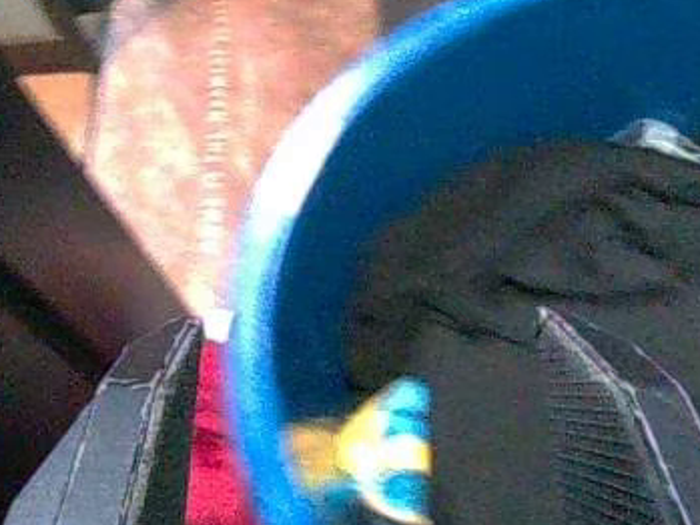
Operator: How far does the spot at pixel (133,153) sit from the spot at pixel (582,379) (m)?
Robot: Approx. 0.91 m.
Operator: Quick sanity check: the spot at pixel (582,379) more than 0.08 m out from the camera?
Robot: Yes.
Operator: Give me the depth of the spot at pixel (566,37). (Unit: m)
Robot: Approx. 0.34 m.
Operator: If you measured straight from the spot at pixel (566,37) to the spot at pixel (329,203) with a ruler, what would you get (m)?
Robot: Approx. 0.12 m.
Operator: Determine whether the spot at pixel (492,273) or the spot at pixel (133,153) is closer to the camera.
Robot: The spot at pixel (492,273).
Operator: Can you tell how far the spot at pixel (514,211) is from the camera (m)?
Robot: Approx. 0.35 m.
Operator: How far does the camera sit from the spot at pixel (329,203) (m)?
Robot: Approx. 0.31 m.
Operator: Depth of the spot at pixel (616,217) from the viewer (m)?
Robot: Approx. 0.34 m.
